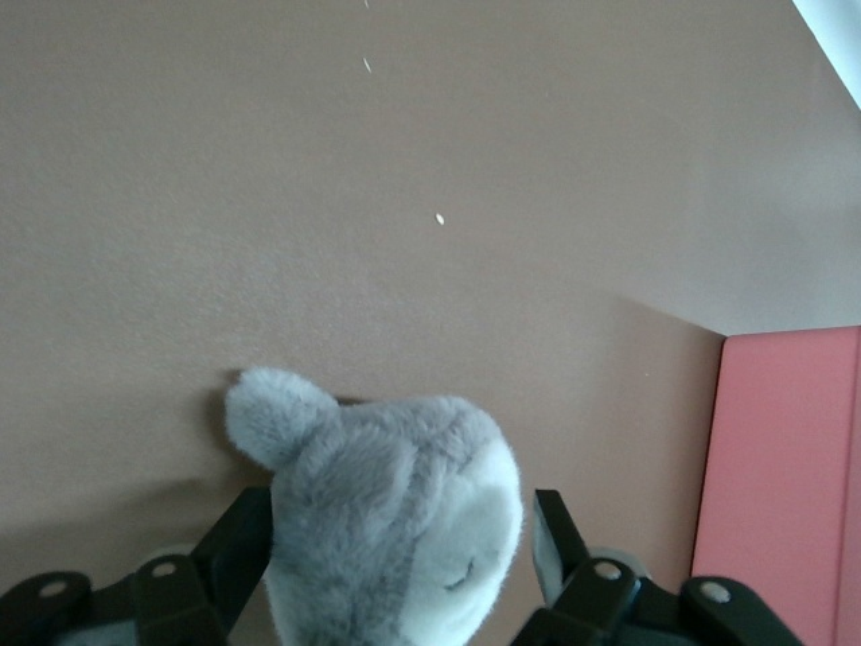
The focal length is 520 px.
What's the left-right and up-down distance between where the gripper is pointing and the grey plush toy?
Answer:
0.1 centimeters to the left / 1.9 centimeters up.
